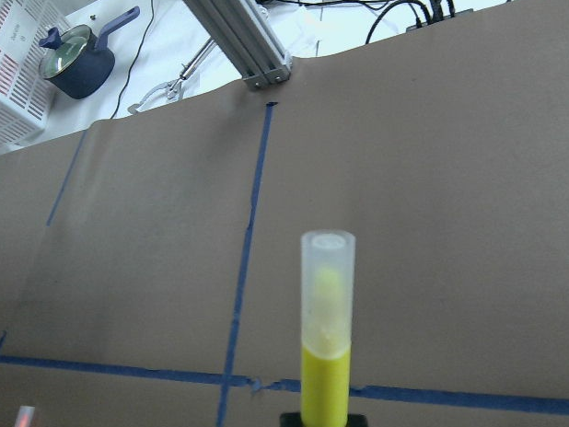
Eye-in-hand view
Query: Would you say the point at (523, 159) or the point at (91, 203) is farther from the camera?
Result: point at (91, 203)
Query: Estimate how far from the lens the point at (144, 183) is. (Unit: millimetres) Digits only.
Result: 617
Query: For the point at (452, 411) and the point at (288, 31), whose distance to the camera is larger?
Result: point at (288, 31)
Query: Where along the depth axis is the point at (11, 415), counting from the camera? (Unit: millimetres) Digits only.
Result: 532
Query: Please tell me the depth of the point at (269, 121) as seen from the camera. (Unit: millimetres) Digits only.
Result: 548
